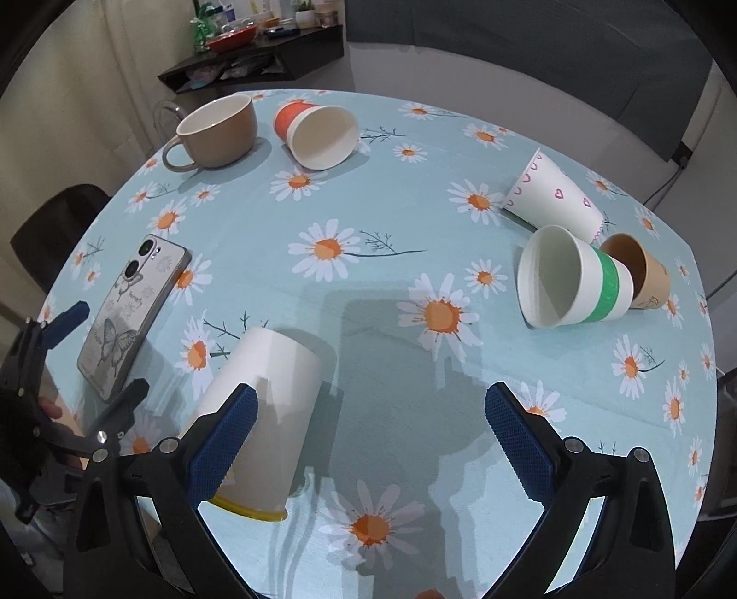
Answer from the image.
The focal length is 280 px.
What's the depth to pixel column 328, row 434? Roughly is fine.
16cm.
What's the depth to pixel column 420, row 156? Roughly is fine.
29cm.
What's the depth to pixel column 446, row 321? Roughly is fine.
20cm.
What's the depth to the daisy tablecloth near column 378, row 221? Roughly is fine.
24cm.
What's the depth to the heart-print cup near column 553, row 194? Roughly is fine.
19cm.
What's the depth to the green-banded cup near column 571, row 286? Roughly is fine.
20cm.
